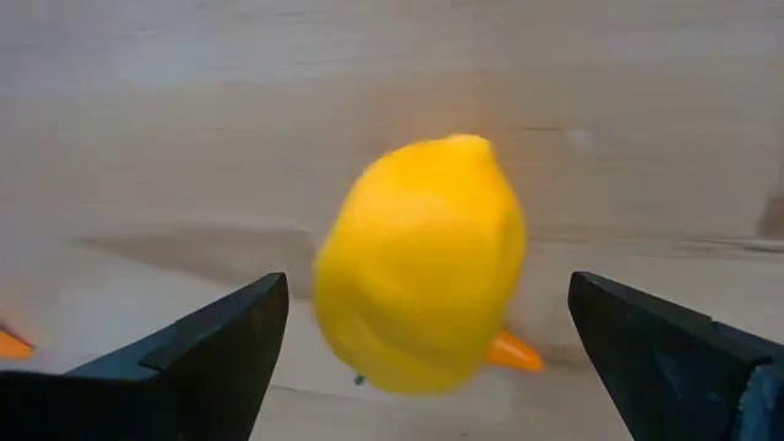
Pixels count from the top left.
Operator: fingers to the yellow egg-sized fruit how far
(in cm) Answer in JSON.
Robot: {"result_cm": 3.3}
